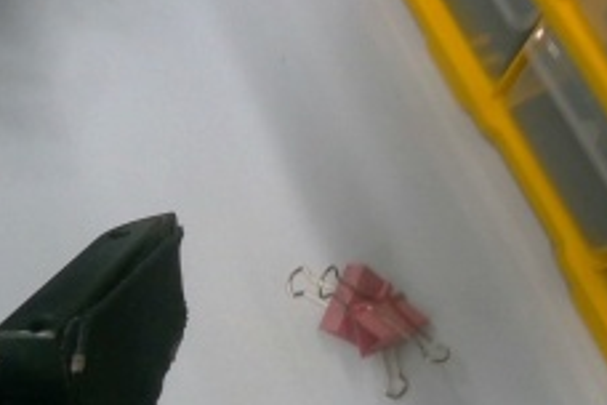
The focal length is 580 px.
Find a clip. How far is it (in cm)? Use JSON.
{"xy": [371, 315], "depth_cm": 31.8}
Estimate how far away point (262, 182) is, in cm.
36.0
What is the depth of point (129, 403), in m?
0.076
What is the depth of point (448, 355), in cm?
33.7
